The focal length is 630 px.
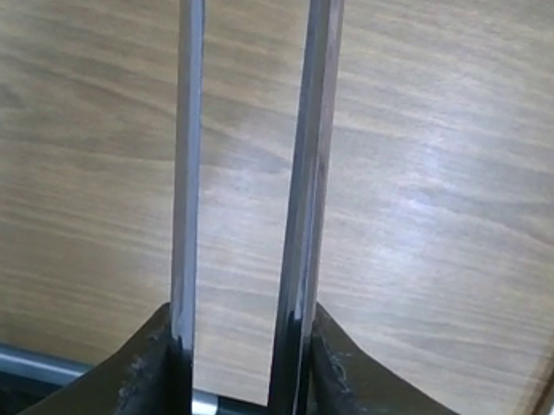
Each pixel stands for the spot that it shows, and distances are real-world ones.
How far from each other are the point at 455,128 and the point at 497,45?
0.039 m

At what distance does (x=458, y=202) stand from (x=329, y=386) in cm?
22.5

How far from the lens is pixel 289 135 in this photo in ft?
0.927

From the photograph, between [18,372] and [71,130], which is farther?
[18,372]

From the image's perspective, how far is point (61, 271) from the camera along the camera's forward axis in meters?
0.296

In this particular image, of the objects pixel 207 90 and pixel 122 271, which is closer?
pixel 207 90

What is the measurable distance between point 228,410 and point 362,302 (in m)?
0.095

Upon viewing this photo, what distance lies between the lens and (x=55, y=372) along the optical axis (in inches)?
12.21

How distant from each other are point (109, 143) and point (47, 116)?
29 millimetres

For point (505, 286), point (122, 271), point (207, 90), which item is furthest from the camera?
point (505, 286)

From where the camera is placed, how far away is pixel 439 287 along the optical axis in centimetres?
31.7

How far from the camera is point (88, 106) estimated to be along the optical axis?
27.0 cm

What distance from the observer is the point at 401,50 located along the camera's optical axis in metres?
0.274

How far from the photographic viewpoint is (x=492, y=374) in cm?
33.7

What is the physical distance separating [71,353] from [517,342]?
0.765ft

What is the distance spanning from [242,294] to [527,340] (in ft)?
0.503

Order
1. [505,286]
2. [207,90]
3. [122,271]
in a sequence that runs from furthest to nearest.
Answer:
[505,286]
[122,271]
[207,90]

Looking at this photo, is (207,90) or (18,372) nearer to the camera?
(207,90)

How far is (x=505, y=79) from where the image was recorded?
283mm

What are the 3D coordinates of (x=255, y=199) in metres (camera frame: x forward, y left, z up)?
(0.292, 0.010, 0.003)

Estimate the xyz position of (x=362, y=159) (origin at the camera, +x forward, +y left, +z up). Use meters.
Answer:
(0.290, -0.039, 0.022)

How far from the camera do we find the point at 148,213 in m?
0.289

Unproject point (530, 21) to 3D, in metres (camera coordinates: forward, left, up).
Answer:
(0.275, -0.108, 0.079)
